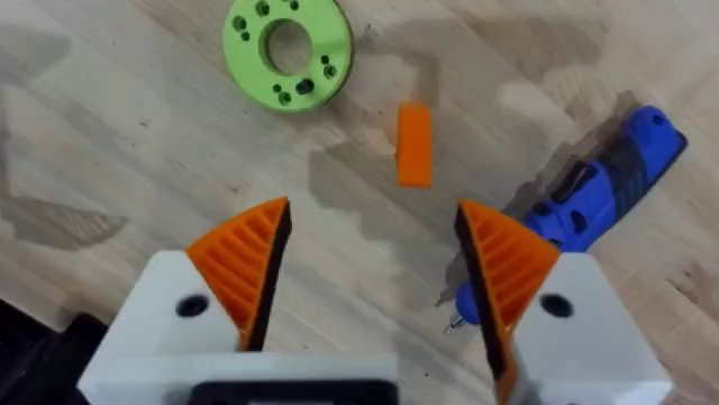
(1) Can you tell me which is farther away, point x=481, y=368 or point x=362, y=164?
Solution: Point x=481, y=368.
(2) I need to know: is point x=70, y=62 nearer the camera than point x=8, y=218 is?
Solution: Yes.
(3) Say whether point x=567, y=154 is located less than 400 millimetres from the camera that shot this.
Solution: Yes.
(4) depth from camera for point x=655, y=118
Roughly is fine. Don't use digits.
Solution: Two hundred seventy-eight millimetres.
(5) Is the gap between the camera and point x=458, y=61 smaller than 120 millimetres?
Solution: No.
(6) What is the true 3D distance from point x=458, y=61 to point x=8, y=218? Roughly is fine. Don't use digits.
Solution: Four hundred seven millimetres.
(7) Checking: how far is point x=70, y=62 from point x=655, y=118? Roughly is fine. Don't use digits.
Solution: Four hundred twenty-eight millimetres.
